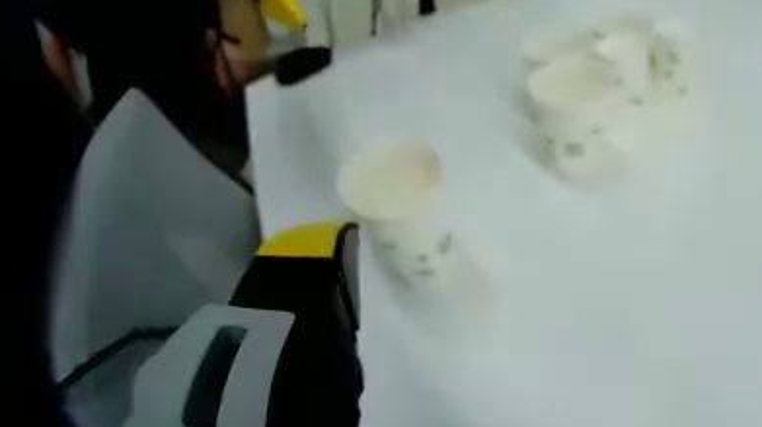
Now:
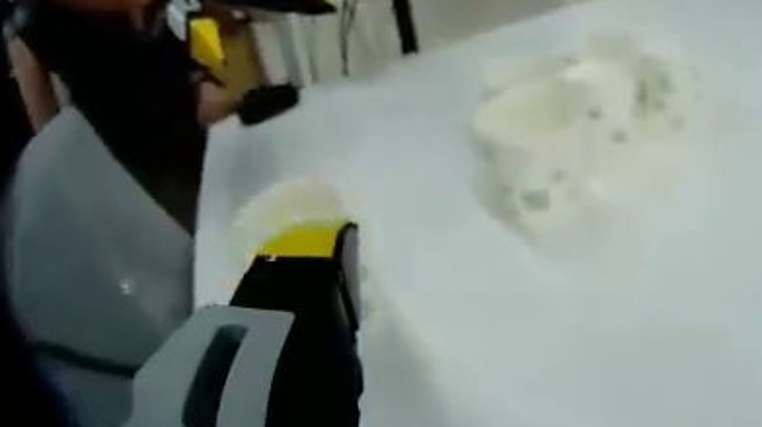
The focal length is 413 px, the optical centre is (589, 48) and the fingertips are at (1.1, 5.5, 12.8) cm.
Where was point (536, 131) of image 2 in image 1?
[573, 96]
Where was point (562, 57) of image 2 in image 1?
[589, 31]
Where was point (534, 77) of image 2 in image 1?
[568, 48]
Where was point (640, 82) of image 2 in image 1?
[651, 54]
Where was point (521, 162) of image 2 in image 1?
[566, 122]
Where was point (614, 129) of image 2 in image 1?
[632, 94]
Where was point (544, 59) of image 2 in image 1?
[573, 32]
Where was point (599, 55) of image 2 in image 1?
[620, 32]
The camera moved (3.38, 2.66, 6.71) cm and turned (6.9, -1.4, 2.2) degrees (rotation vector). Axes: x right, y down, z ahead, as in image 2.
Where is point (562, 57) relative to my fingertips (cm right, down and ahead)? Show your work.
Match in image 1: (589, 31)
Lens distortion: small
Without the rotation = (589, 31) rotated by (-6.9, 1.4, -2.2) degrees = (599, 81)
Parallax in x = 599 - 562 = 37 px
Pixels from centre = 599 - 589 = 10 px
Depth = (focal length · move right - pixels from centre · move ahead) / parallax = (413 · 3.38 - 10 · 6.71) / 37 = (1395.94 - 67.1) / 37 = 1328.84 / 37 = 35.9 cm
Right of the camera = (x - centre x) · depth / focal length = (562 - 589) · 35.9 / 413 = -2.3 cm
Down from the camera = (y - centre y) · depth / focal length = (57 - 48) · 35.9 / 413 = 0.8 cm
From the fingertips = (right, down, depth) - fingertips = (-2.3, 0.8, 35.9) - (1.1, 5.5, 12.8) = (-3.4, -4.7, 23.1) cm
Is that point where the fingertips would close? no
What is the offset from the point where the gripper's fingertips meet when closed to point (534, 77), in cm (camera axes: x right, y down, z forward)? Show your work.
Match in image 1: (568, 48)
Lens distortion: small
Without the rotation = (568, 48) rotated by (-6.9, 1.4, -2.2) degrees = (579, 99)
Parallax in x = 579 - 534 = 45 px
Pixels from centre = 579 - 589 = -10 px
Depth = (focal length · move right - pixels from centre · move ahead) / parallax = (413 · 3.38 - (-10) · 6.71) / 45 = (1395.94 - (-67.1)) / 45 = 1463.04 / 45 = 32.5 cm
Right of the camera = (x - centre x) · depth / focal length = (534 - 589) · 32.5 / 413 = -4.3 cm
Down from the camera = (y - centre y) · depth / focal length = (77 - 48) · 32.5 / 413 = 2.3 cm
From the fingertips = (right, down, depth) - fingertips = (-4.3, 2.3, 32.5) - (1.1, 5.5, 12.8) = (-5.4, -3.2, 19.7) cm
Is that point where the fingertips would close? no
